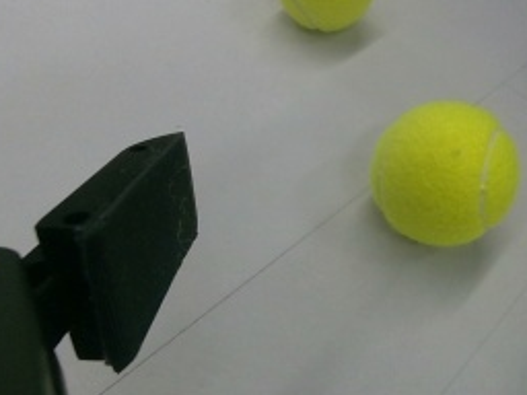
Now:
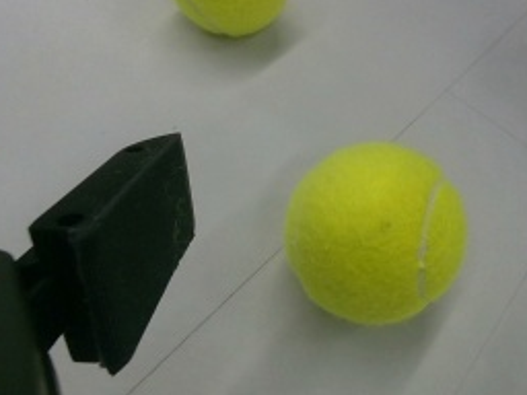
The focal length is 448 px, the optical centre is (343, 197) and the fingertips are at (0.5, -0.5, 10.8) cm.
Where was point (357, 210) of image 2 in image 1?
[434, 142]
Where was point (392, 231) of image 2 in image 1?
[461, 157]
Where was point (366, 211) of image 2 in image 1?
[441, 142]
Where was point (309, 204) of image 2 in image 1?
[396, 140]
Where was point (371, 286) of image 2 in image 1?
[443, 201]
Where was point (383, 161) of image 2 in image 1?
[456, 110]
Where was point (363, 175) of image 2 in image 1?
[439, 118]
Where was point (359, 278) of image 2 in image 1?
[433, 194]
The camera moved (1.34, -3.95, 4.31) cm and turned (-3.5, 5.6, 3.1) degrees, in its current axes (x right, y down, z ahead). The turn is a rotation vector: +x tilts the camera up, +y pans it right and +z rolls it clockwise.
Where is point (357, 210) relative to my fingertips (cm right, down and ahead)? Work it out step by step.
Same point in image 1: (434, 142)
Lens distortion: small
Corrected for the turn = (434, 142) rotated by (3.5, -5.6, -3.1) degrees = (386, 111)
Shift in y = 111 − 210 = -99 px
Pixels from centre = 111 − 197 = -86 px
Depth = (focal length × move down − pixels from centre × move ahead) / shift = (448 × (-3.95) − (-86) × 4.31) / (-99) = (-1769.6 − (-370.66)) / (-99) = -1398.94 / (-99) = 14.1 cm
Right of the camera = (x − centre x) × depth / focal length = (357 − 343) × 14.1 / 448 = 0.4 cm
Down from the camera = (y − centre y) × depth / focal length = (210 − 197) × 14.1 / 448 = 0.4 cm
From the fingertips = (right, down, depth) − fingertips = (0.4, 0.4, 14.1) − (0.5, -0.5, 10.8) = (-0.1, 0.9, 3.3) cm
Between the fingers? no
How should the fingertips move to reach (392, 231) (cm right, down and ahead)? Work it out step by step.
Same point in image 1: (461, 157)
Lens distortion: small
Corrected for the turn = (461, 157) rotated by (3.5, -5.6, -3.1) degrees = (413, 125)
Shift in y = 125 − 231 = -106 px
Pixels from centre = 125 − 197 = -72 px
Depth = (focal length × move down − pixels from centre × move ahead) / shift = (448 × (-3.95) − (-72) × 4.31) / (-106) = (-1769.6 − (-310.32)) / (-106) = -1459.28 / (-106) = 13.8 cm
Right of the camera = (x − centre x) × depth / focal length = (392 − 343) × 13.8 / 448 = 1.5 cm
Down from the camera = (y − centre y) × depth / focal length = (231 − 197) × 13.8 / 448 = 1.0 cm
From the fingertips = (right, down, depth) − fingertips = (1.5, 1.0, 13.8) − (0.5, -0.5, 10.8) = (1.0, 1.5, 3.0) cm
Between the fingers? no
